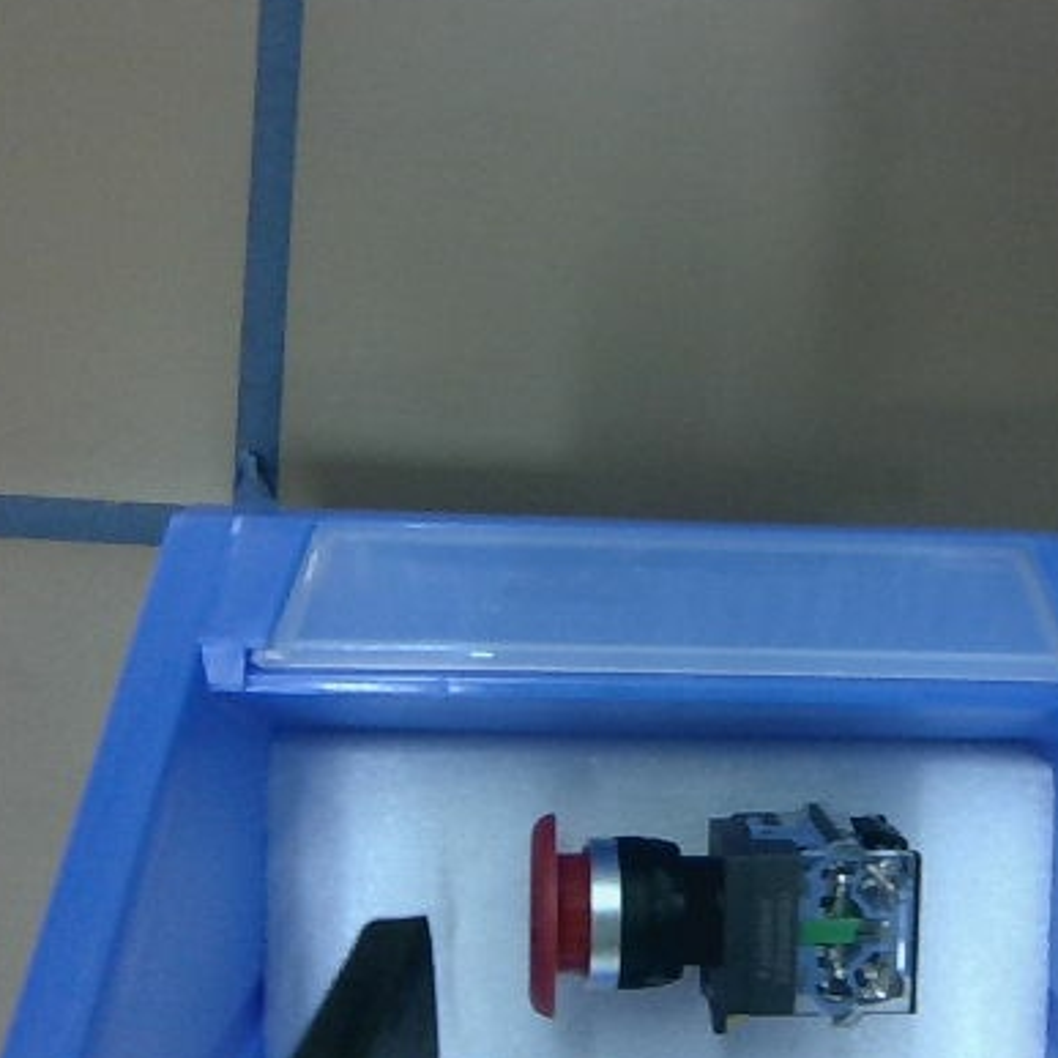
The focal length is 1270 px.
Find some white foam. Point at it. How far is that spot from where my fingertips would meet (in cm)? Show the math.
Where the fingertips would meet: at (811, 943), depth ≈ 16.0 cm
White foam: at (392, 824), depth ≈ 26.8 cm
Ahead = object depth - fingertip depth = 26.8 - 16.0 = 10.8 cm
Right of the fingertips ≈ -8.0 cm
Down from the fingertips ≈ 1.4 cm
Straight-line distance = sqrt(ahead^2 + right^2 + down^2) = sqrt(10.8^2 + (-8.0)^2 + 1.4^2) = 13.5 cm
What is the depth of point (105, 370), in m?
0.291
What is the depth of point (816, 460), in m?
0.306
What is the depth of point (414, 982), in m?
0.137
